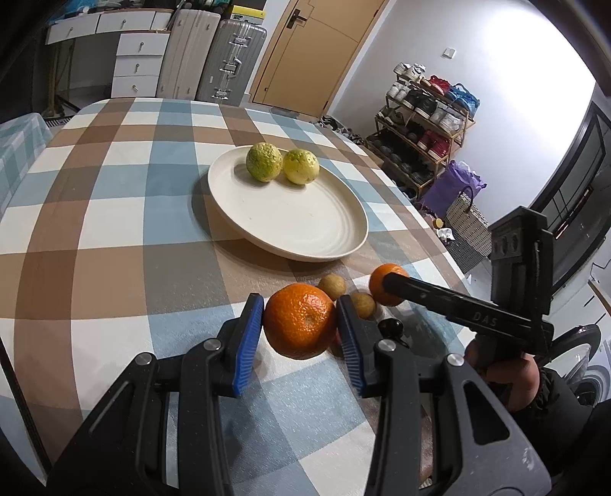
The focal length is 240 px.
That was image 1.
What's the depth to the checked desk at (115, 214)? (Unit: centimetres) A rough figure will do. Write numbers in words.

Seventeen centimetres.

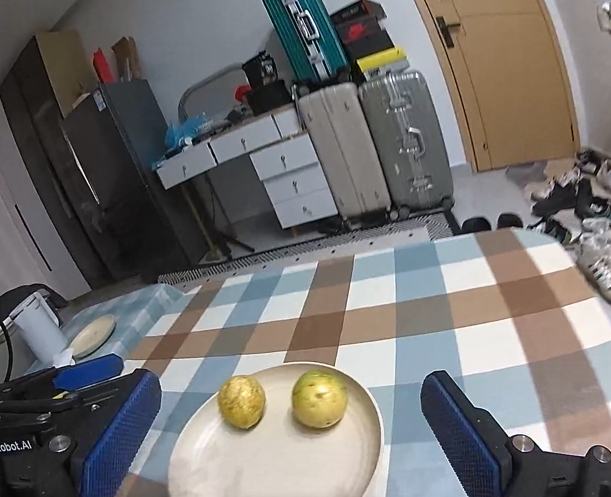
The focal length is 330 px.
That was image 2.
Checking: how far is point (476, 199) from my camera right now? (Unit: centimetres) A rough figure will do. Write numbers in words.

One hundred sixty-one centimetres.

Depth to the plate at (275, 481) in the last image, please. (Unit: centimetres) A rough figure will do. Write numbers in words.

Twenty-one centimetres.

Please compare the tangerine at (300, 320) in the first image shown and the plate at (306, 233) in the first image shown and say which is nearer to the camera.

The tangerine.

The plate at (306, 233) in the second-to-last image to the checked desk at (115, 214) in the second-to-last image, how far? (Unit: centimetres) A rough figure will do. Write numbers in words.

Twenty centimetres.

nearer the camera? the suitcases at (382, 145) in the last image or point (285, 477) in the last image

Point (285, 477) in the last image.

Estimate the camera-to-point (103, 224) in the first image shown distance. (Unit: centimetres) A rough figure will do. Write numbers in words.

Fifteen centimetres.

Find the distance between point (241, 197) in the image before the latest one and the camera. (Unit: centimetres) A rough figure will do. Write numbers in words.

Twenty-five centimetres.

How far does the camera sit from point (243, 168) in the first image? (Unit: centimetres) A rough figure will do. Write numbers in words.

Twenty-nine centimetres.

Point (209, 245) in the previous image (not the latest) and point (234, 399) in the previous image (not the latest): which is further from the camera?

Point (209, 245) in the previous image (not the latest).

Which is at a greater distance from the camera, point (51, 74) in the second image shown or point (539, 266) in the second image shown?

Point (51, 74) in the second image shown.

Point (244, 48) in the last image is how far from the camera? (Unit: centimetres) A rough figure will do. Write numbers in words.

One hundred eighty-one centimetres.

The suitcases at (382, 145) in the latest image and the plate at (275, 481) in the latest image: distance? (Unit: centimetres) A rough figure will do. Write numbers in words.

One hundred fifty-six centimetres.

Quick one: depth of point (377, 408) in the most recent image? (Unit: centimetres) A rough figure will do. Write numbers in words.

Twenty-three centimetres.

